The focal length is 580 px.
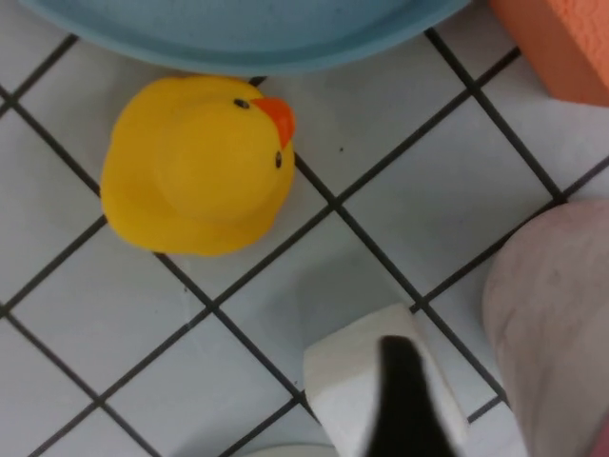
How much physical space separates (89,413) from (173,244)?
7.4 centimetres

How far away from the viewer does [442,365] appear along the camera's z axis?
188 millimetres

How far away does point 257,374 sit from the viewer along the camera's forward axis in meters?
0.191

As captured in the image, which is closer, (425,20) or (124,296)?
(425,20)

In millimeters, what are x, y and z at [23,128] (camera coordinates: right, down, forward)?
(-86, -32, 177)

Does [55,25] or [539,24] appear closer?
[539,24]

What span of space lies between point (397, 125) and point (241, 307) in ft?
0.249

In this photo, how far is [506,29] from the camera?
16.4 cm

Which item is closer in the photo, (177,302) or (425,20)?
(425,20)

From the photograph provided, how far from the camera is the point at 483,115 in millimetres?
172

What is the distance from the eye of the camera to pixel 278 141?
150 millimetres

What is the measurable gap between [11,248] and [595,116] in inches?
7.18

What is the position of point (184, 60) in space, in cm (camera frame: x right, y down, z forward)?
(-3.3, -4.7, 15.8)

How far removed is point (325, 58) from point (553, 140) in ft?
0.237

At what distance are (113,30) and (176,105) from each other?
3.0 centimetres

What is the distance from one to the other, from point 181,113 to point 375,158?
0.059 meters

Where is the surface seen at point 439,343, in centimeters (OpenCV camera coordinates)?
(4.2, 3.5, 18.6)

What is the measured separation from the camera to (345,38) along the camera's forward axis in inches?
6.38

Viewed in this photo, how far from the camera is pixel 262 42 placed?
163 mm

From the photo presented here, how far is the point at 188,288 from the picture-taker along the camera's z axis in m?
0.186

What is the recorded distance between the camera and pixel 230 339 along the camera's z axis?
19.0 cm
